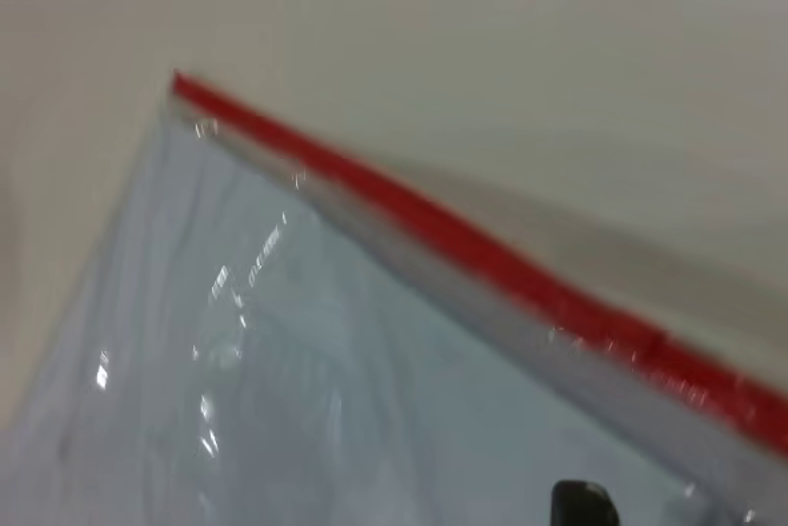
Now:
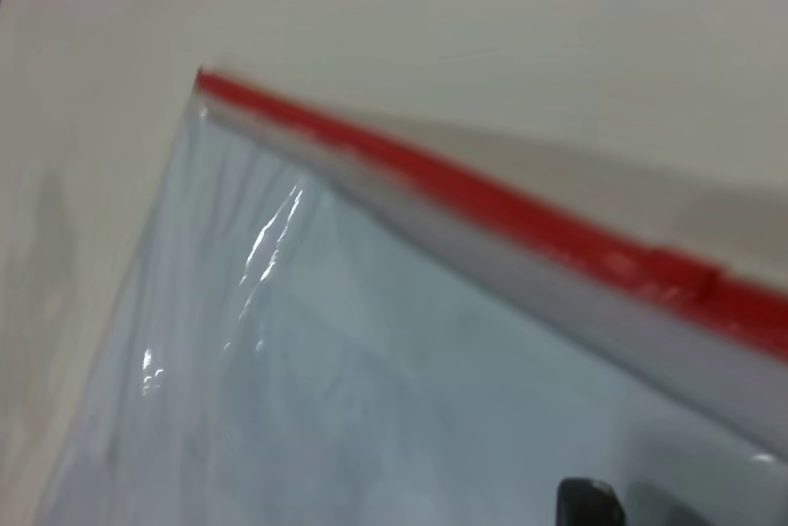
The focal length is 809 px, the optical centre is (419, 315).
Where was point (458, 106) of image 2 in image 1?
[439, 158]
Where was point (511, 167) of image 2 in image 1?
[486, 219]
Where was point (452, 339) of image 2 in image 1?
[426, 362]
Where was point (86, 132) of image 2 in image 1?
[41, 123]
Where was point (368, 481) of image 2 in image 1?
[339, 481]
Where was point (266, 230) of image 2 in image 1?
[246, 245]
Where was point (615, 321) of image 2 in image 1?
[571, 359]
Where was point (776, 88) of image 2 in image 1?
[712, 186]
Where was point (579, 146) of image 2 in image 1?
[547, 209]
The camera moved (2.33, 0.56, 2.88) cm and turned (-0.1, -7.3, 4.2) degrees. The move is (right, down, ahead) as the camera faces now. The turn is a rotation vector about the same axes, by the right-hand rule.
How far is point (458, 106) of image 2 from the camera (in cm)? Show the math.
Same point in image 1: (439, 158)
Lens distortion: small
With the camera's turn undone = (439, 158) rotated by (0.1, 7.3, -4.2) degrees = (531, 150)
Parallax in x = 531 - 458 = 73 px
Pixels from centre = 531 - 419 = 112 px
Depth = (focal length * move right - pixels from centre * move ahead) / parallax = (809 * 2.33 - 112 * 2.88) / 73 = (1884.97 - 322.56) / 73 = 1562.41 / 73 = 21.4 cm
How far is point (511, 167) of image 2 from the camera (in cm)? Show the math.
Same point in image 1: (486, 219)
Lens distortion: small
With the camera's turn undone = (486, 219) rotated by (0.1, 7.3, -4.2) degrees = (584, 207)
Parallax in x = 584 - 511 = 73 px
Pixels from centre = 584 - 419 = 165 px
Depth = (focal length * move right - pixels from centre * move ahead) / parallax = (809 * 2.33 - 165 * 2.88) / 73 = (1884.97 - 475.2) / 73 = 1409.77 / 73 = 19.3 cm
